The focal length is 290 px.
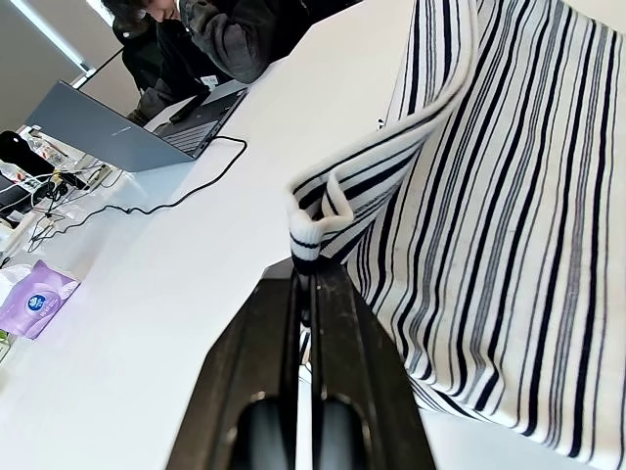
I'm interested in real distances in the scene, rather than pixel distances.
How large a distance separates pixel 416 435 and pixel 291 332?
0.094 ft

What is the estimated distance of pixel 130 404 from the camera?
31.7 centimetres

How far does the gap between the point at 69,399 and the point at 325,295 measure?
1.553ft

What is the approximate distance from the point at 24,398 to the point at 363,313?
2.006ft

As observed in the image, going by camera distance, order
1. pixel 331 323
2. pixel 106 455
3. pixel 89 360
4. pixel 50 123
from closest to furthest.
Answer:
1. pixel 331 323
2. pixel 106 455
3. pixel 89 360
4. pixel 50 123

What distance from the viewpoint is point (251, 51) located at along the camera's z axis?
2.463ft

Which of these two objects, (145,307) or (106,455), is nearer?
(106,455)

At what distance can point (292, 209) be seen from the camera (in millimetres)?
79

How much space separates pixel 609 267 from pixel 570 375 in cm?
6.6

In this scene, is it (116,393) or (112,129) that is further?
(112,129)

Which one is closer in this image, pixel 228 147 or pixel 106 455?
pixel 106 455

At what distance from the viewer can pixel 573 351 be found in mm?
143

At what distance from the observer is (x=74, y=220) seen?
2.840 ft

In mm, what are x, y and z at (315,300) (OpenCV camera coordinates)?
(0, 11, 71)

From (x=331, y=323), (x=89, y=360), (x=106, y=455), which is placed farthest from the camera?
(x=89, y=360)

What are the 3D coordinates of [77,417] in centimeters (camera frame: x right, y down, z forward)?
(-28.0, 19.5, 34.7)

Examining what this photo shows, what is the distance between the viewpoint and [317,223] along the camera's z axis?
0.249ft

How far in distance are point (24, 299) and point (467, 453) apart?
2.174 feet

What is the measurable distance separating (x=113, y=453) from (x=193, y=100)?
0.96 meters

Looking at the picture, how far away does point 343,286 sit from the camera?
0.07 metres

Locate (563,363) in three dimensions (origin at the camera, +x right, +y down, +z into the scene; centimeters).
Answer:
(12.0, 5.3, 14.2)

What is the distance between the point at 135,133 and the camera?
22.16 inches

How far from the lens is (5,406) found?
0.45 meters
